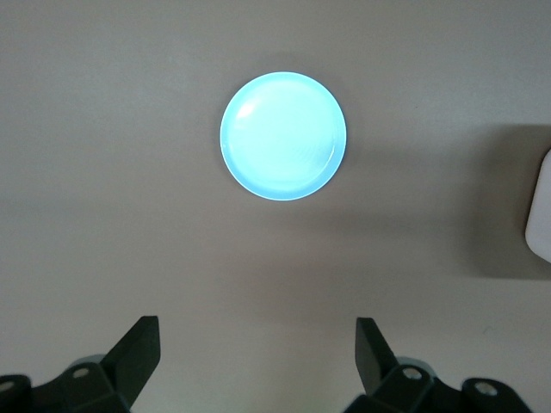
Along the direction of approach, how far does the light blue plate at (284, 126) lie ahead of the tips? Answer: About 348 millimeters along the axis.
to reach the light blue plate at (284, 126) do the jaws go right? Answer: yes
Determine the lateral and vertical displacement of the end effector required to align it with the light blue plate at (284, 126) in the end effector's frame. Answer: Move the gripper 19 millimeters to the right and 156 millimeters up.
